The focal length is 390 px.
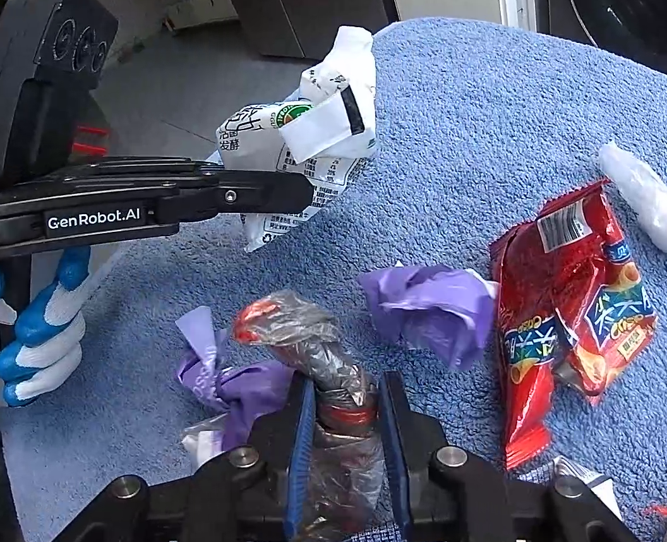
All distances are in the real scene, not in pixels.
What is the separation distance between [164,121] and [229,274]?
6.138ft

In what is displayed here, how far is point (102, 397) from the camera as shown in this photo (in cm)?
20.4

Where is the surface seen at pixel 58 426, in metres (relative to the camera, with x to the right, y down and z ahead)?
(-0.191, 0.104, 0.203)

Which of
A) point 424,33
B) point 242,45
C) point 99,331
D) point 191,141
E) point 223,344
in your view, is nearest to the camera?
point 223,344

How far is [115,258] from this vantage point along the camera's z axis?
0.915 feet

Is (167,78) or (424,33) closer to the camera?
(424,33)

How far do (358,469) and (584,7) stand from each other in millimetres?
917

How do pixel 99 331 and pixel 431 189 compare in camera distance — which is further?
pixel 99 331

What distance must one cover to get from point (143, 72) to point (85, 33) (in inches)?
125.88

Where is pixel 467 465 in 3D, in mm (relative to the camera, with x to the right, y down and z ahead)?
(29, 42, 73)

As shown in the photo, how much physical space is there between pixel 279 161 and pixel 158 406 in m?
0.143

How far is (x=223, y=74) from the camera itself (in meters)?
1.812

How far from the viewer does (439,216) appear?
0.658ft

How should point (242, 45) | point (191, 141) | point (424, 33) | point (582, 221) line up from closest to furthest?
point (582, 221), point (424, 33), point (191, 141), point (242, 45)

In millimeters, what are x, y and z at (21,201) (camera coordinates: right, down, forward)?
(-100, -23, 94)

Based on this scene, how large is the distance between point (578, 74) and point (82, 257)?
1.163 ft

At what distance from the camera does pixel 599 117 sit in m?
0.206

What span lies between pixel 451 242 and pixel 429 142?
8.6 cm

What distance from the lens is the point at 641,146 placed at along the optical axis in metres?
0.182

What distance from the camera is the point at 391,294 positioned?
0.126m

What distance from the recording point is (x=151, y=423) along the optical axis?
0.183m

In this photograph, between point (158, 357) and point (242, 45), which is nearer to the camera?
point (158, 357)

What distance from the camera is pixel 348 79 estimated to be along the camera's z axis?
110mm
